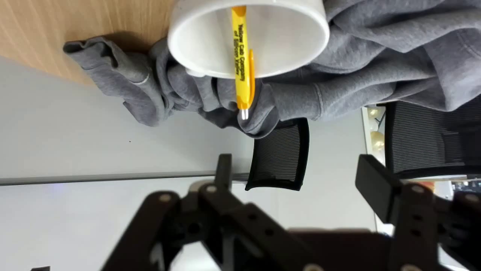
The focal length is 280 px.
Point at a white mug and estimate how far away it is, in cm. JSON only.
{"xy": [288, 27], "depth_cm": 18.7}
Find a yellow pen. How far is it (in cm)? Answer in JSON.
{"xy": [242, 54], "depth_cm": 18.4}
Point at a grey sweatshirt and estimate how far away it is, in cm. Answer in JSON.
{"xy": [396, 34], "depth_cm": 21.3}
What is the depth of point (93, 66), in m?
0.343
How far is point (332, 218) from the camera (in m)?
1.712
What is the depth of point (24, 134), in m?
1.159
